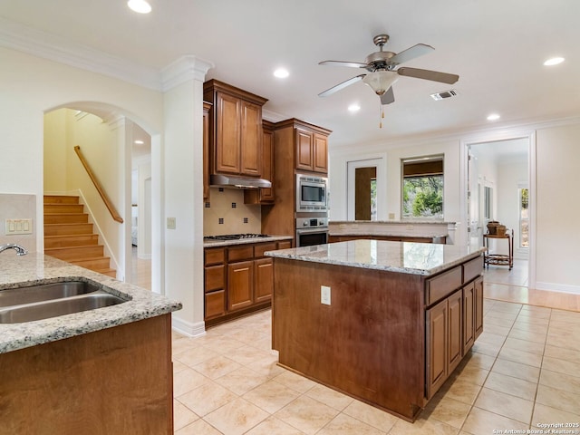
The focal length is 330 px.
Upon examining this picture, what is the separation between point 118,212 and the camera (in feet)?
15.3

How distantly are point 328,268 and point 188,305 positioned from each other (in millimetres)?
1667

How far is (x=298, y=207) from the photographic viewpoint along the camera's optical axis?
4.21 metres

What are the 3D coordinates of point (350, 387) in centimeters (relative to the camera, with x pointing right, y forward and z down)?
(39, 210, 110)

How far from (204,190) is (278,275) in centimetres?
145

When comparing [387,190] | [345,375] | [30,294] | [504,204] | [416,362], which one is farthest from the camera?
[504,204]

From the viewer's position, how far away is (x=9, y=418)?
0.78 m

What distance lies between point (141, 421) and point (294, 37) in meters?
2.66

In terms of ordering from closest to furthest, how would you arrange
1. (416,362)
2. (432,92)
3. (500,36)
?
(416,362), (500,36), (432,92)

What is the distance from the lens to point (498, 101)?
13.5 ft

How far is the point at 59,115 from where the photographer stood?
5.82 meters

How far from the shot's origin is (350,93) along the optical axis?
12.7 ft

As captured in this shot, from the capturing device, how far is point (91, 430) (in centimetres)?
91

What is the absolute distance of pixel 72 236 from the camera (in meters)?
4.74

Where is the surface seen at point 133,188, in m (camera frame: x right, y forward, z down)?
(-4.38, 9.11, -0.80)

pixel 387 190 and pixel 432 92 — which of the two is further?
pixel 387 190

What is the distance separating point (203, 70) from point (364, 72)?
157 cm

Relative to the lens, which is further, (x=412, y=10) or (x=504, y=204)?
(x=504, y=204)

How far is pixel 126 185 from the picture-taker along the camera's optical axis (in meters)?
4.54

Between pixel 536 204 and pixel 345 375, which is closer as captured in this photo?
pixel 345 375

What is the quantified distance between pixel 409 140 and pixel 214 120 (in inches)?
159

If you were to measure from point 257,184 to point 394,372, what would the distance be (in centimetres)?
255

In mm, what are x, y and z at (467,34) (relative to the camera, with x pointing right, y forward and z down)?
(1391, 2555, -1433)
